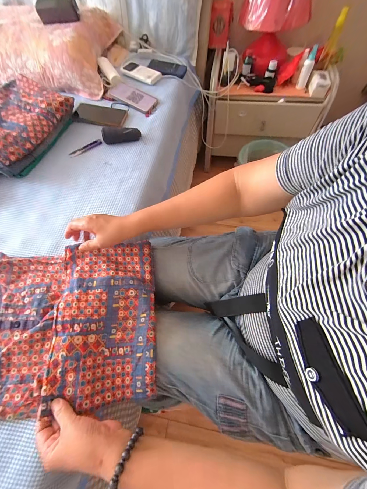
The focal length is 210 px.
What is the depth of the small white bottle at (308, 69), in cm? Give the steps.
Edges: (316, 44), (298, 89)
Actual span: about 19.6 cm
Apparent span = sqrt((316 - 298)^2 + (89 - 44)^2) = 48 px
Distance from the camera = focal length * actual span / apparent span = 210 * 19.6 / 48 = 85.8 cm
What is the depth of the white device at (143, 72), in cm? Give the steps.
Edges: (121, 66), (158, 80)
Actual span: about 14.7 cm
Apparent span = sqrt((158 - 121)^2 + (80 - 66)^2) = 40 px
Distance from the camera = focal length * actual span / apparent span = 210 * 14.7 / 40 = 77.2 cm
